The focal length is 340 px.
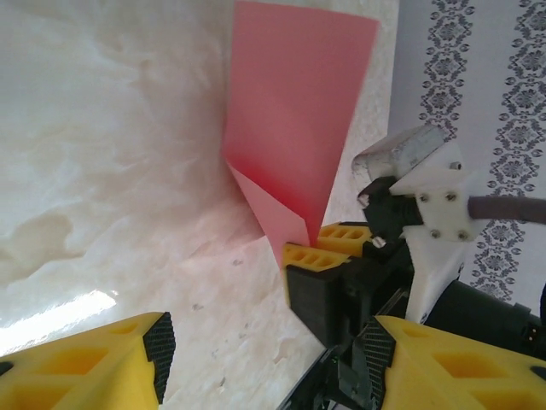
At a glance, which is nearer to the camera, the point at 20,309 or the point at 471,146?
the point at 20,309

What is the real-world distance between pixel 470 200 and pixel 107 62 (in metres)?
0.178

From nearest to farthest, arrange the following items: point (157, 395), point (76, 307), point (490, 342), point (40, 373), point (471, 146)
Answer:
point (40, 373) → point (157, 395) → point (490, 342) → point (76, 307) → point (471, 146)

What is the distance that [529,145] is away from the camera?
570mm

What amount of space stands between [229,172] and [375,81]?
0.369 meters

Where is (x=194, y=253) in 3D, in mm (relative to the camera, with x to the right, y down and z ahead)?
(-54, 33, 247)

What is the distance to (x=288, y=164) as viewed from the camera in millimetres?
211

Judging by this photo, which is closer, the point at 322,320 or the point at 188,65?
the point at 322,320

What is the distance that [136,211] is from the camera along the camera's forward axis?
0.658ft

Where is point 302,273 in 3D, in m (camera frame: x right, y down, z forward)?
(0.019, 0.036, 0.186)

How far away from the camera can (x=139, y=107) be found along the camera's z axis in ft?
0.629

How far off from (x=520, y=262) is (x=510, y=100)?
0.292m

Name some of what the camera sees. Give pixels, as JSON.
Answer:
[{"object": "paper", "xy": [294, 119]}]

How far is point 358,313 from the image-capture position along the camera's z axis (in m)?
0.171

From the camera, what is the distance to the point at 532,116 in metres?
0.560

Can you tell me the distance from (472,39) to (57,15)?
0.663 metres

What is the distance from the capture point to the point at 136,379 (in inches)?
2.77

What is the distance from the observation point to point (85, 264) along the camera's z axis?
17.9cm
